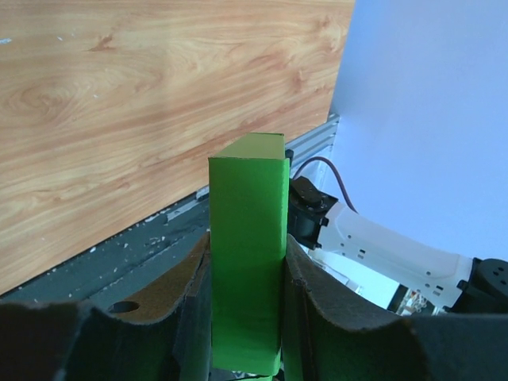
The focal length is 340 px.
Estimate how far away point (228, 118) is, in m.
0.468
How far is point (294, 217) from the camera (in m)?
0.519
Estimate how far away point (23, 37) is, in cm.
24.0
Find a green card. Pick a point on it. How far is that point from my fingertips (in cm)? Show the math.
Where the fingertips would meet: pixel (247, 234), depth ≈ 14.9 cm
Green card: pixel (250, 166), depth ≈ 10.7 cm
Ahead = object depth - fingertip depth = 10.7 - 14.9 = -4.2 cm
Right of the fingertips ≈ 0.1 cm
Down from the fingertips ≈ -2.6 cm
Total distance = sqrt(ahead^2 + right^2 + down^2) = sqrt((-4.2)^2 + 0.1^2 + (-2.6)^2) = 4.9 cm
